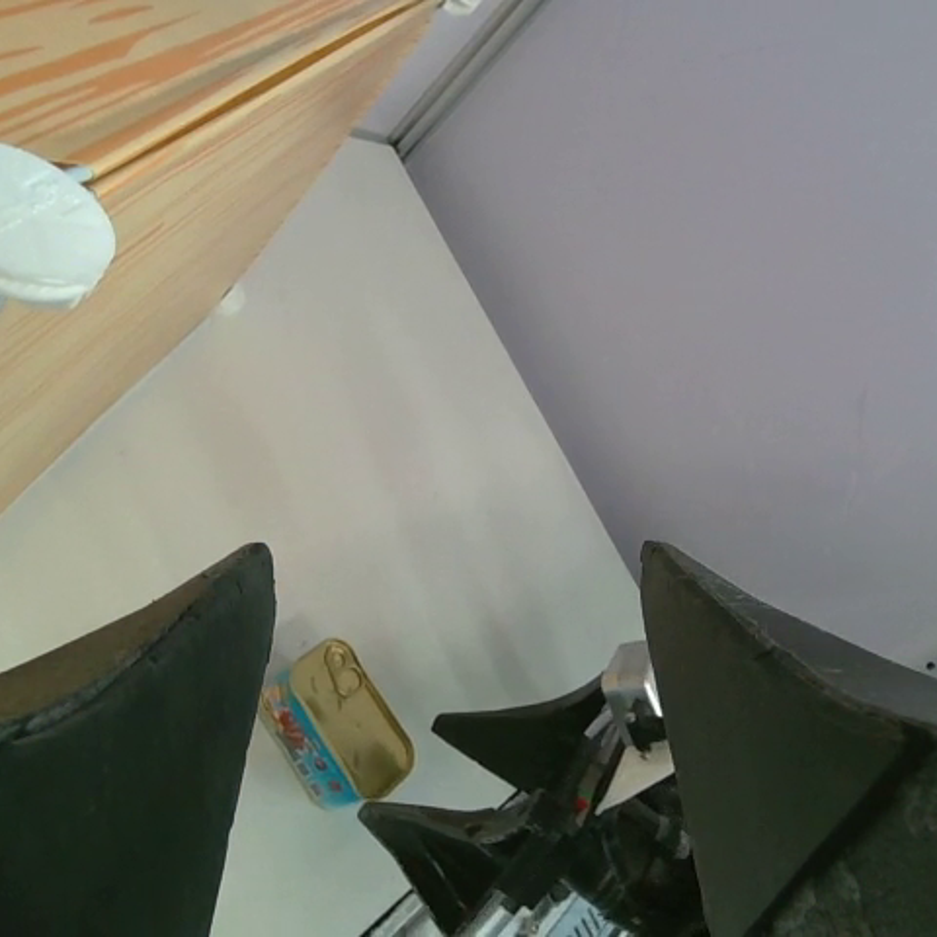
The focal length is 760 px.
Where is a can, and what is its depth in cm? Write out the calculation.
Position in the image: (328, 717)
Endpoints: (289, 760), (383, 700)
Apparent size = √((383 - 289)² + (760 - 700)²) = 112 px
Real size ≈ 6.9 cm
Distance = focal length × real size / apparent size = 760 × 6.9 / 112 = 46.8 cm
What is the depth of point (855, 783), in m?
0.067
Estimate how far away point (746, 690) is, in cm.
9.3
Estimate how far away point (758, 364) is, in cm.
81.9
